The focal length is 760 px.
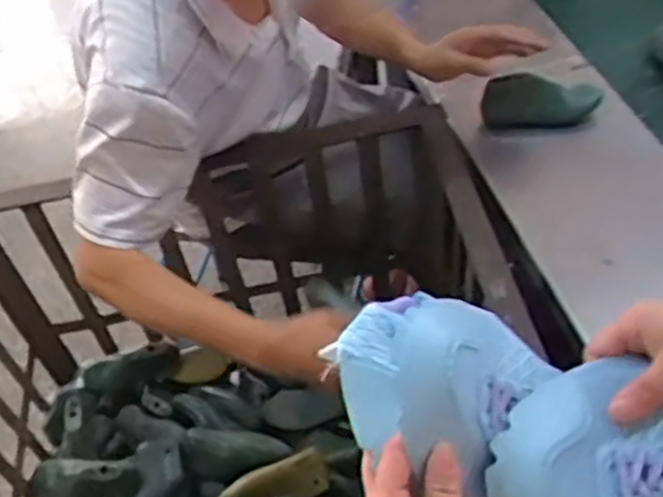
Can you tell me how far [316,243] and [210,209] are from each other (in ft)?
0.607

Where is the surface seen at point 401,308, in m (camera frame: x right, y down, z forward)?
(0.050, 0.043, 0.544)

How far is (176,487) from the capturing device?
3.867ft

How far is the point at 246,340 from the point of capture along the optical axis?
2.884 feet

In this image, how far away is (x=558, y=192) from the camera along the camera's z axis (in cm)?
111.8

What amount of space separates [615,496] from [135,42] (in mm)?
661

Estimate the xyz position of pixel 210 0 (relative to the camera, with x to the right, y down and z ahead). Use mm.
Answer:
(-139, -283, 869)

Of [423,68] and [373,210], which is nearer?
[423,68]

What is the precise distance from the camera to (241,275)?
1.270 meters

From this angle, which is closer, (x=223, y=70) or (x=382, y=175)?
(x=223, y=70)

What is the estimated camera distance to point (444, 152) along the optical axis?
3.587ft

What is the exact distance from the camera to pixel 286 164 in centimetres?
109.8

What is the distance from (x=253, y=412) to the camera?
1.255 m

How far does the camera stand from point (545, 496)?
17.84 inches

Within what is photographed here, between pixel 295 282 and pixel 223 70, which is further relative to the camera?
pixel 295 282

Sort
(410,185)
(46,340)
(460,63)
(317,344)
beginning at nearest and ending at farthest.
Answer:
(317,344), (460,63), (410,185), (46,340)

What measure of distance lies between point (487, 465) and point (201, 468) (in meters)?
0.793

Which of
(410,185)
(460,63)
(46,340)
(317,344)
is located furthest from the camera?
(46,340)

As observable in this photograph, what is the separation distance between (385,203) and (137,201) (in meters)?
0.414

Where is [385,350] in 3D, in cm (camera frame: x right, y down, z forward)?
(3.5, 6.7, 50.0)

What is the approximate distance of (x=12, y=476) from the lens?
1.091 m

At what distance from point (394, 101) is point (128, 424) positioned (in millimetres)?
725

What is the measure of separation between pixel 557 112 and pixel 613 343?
63.8 cm
